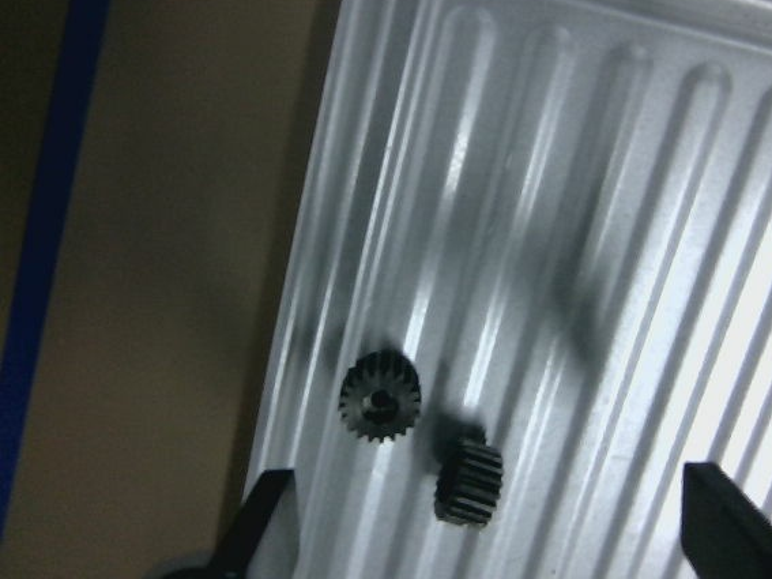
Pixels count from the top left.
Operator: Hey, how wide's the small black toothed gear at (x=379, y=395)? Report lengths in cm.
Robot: approx. 2.2 centimetres
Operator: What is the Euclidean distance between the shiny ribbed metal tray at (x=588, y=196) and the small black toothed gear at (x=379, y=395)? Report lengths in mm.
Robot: approx. 75 millimetres
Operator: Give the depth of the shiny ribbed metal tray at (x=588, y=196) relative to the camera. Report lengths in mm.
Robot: approx. 161 millimetres
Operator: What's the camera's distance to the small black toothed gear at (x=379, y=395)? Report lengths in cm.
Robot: approx. 16.8 centimetres
